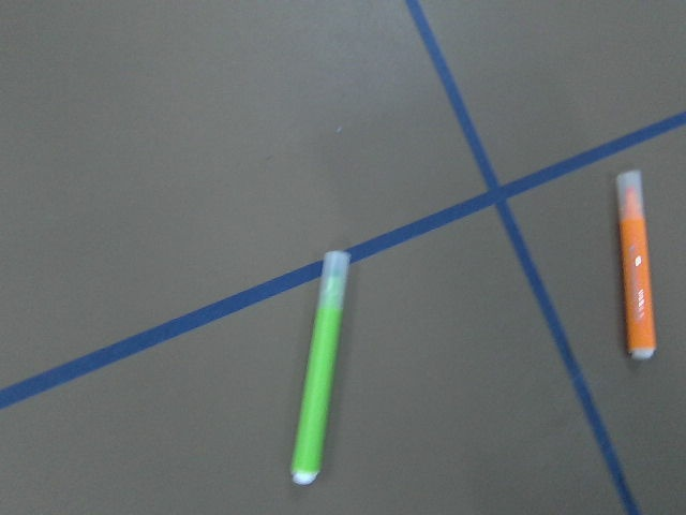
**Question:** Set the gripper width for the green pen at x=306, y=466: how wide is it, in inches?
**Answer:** 0.6 in

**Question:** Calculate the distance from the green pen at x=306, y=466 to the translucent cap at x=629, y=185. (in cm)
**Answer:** 30.6 cm

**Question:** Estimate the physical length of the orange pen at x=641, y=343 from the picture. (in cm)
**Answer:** 13.8 cm

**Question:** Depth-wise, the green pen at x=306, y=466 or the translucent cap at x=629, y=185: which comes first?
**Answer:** the green pen

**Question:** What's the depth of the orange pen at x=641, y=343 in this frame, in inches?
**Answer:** 13.8 in

